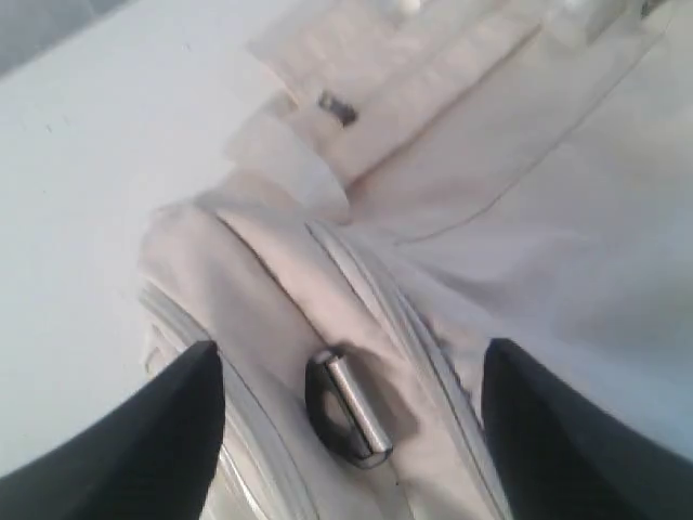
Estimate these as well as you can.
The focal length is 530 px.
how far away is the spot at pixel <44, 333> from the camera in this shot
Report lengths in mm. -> 430 mm
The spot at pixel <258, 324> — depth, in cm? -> 23.7 cm
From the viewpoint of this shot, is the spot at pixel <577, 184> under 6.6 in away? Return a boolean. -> False
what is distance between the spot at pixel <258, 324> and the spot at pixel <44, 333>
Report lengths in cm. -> 28.1 cm
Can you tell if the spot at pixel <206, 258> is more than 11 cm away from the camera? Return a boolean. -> True
